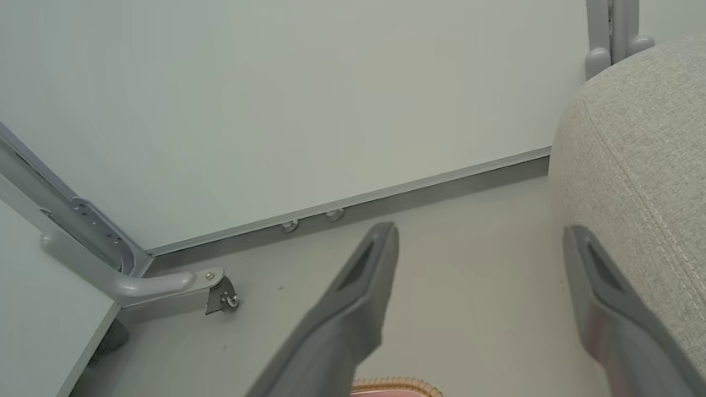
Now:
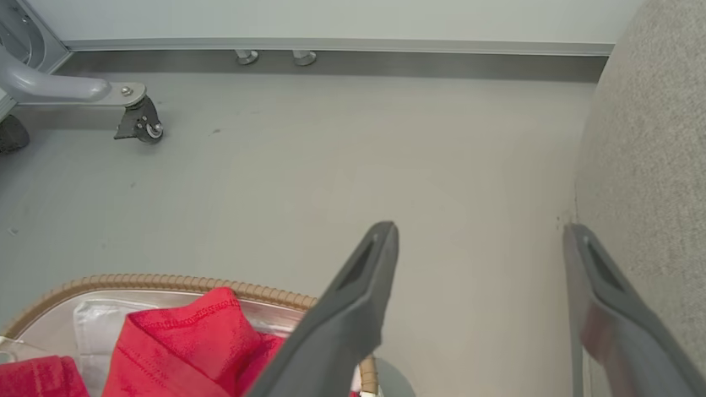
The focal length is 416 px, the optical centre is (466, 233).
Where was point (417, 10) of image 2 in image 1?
[413, 161]
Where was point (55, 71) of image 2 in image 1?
[143, 275]
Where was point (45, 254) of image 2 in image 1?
out of view
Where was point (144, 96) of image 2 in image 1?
[223, 276]
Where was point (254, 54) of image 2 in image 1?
[296, 222]
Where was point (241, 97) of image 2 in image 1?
[293, 258]
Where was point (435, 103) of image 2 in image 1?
[442, 221]
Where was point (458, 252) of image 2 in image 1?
[490, 329]
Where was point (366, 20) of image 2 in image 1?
[378, 178]
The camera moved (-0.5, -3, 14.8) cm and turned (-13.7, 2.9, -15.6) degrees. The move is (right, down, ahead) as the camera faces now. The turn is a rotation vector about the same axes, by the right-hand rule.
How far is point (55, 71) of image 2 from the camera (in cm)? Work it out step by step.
Match in image 1: (143, 275)
Lens distortion: too large to triangulate
Estimated depth: about 73.4 cm
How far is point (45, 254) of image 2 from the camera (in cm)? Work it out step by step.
Match in image 1: out of view, so can't triangulate
Estimated depth: about 55.7 cm
